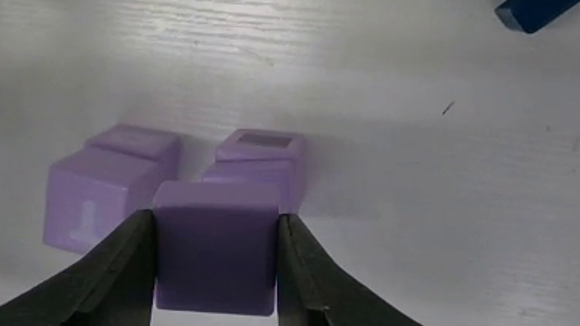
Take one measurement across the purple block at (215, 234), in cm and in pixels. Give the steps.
True size ≈ 3.2 cm
Edges: (214, 312), (217, 183)
Size in pixels = √((217 - 214)² + (312 - 183)²) = 129 px
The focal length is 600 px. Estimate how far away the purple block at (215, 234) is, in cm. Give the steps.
Distance from the camera = focal length · true size / size in pixels = 600 · 3.2 / 129 = 14.9 cm
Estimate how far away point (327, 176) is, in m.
0.238
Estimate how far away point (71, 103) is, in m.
0.256
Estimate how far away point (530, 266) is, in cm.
22.9
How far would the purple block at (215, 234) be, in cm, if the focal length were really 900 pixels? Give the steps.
Distance from the camera = focal length · true size / size in pixels = 900 · 3.2 / 129 = 22.3 cm
